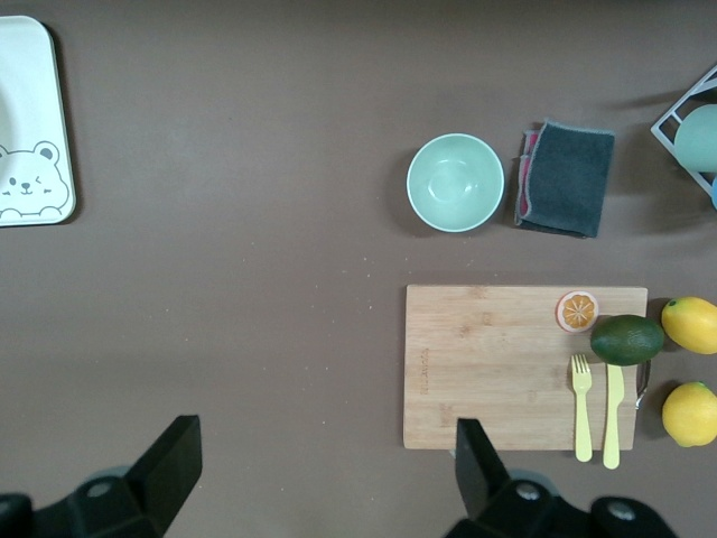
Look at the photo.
Query: Estimate depth: pixel [636, 303].
Result: 58.5cm
Query: how far apart pixel [426, 176] and pixel [504, 452]
Result: 41.2cm
Query: At what distance from the camera does pixel [679, 456] appear?
Result: 62.6cm
Query: From where this photo was taken, how far away is pixel [429, 409]?
Result: 61.4cm
Query: Please tell me the depth of pixel [654, 67] as seen from the camera.
Result: 56.0cm
Query: Along the viewing direction, how far away is pixel [504, 452]?
Result: 62.9cm
